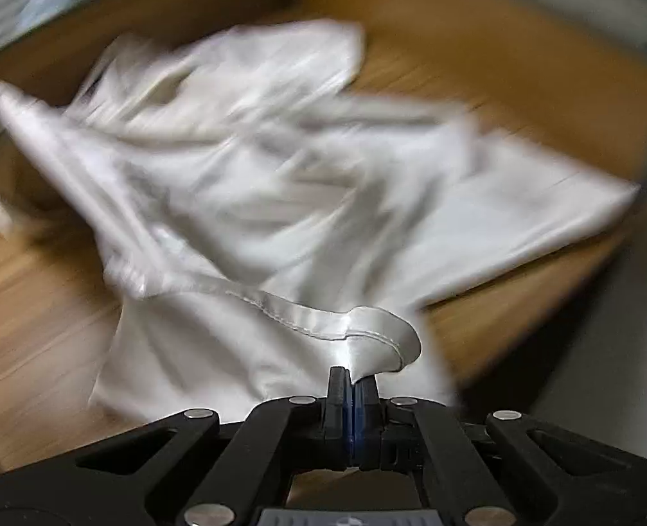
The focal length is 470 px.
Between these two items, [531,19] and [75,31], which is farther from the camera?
[75,31]

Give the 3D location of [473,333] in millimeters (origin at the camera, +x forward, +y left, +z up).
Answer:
(321, -103, -48)

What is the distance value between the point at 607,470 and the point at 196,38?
72.5 centimetres

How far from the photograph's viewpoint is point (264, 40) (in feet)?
1.890

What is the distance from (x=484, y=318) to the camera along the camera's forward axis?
0.326 m

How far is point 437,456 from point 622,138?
0.377 metres

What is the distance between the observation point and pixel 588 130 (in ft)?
1.193

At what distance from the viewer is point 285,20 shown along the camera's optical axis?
651mm

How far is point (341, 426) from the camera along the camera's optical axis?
0.096 metres

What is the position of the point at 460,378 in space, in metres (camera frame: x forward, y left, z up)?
(0.303, -0.090, -0.076)

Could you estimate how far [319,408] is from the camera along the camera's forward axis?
103mm

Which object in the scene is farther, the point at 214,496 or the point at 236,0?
the point at 236,0

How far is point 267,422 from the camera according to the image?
0.282ft

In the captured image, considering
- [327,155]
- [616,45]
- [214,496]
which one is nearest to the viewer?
[214,496]

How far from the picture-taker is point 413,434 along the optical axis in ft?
0.299

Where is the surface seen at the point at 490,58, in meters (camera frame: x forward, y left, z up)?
(0.422, -0.160, 0.202)

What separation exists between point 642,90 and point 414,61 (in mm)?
285

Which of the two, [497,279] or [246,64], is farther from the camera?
[246,64]

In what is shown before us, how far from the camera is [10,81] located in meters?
0.527

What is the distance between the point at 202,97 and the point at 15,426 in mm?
368

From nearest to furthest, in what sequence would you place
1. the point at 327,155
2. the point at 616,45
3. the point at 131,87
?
the point at 616,45, the point at 327,155, the point at 131,87

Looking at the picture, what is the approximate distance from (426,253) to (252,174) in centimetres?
16.8

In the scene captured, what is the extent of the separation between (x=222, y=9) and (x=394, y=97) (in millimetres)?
334
